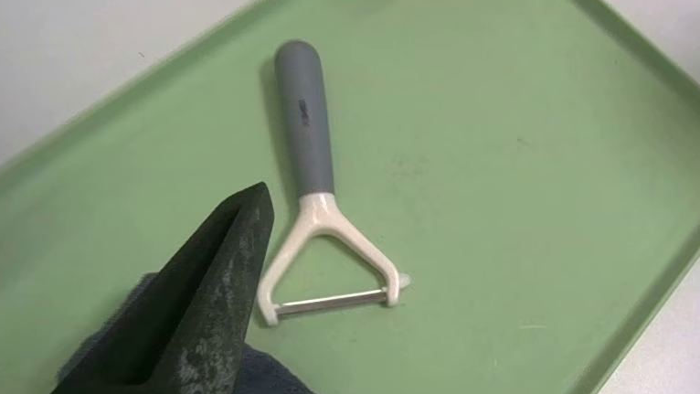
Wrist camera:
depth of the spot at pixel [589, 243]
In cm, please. Around 30.4 centimeters.
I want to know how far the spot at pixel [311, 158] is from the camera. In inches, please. Around 11.6 inches.
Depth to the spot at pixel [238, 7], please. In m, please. Around 0.351 meters.
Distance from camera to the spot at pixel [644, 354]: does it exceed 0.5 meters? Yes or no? No.
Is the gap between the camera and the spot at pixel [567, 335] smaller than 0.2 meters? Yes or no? No.
